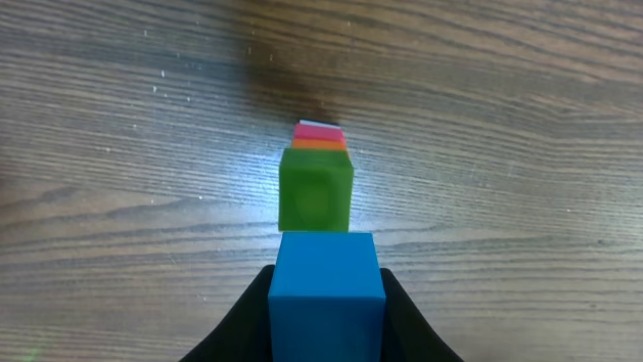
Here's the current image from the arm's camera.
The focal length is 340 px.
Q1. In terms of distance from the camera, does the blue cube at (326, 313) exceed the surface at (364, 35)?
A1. no

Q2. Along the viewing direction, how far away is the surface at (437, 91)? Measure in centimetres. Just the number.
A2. 21.0

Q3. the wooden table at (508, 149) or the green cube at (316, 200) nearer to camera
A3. green cube

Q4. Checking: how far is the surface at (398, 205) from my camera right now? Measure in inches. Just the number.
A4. 9.2

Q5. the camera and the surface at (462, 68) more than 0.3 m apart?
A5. no

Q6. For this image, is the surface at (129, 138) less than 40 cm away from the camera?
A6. yes

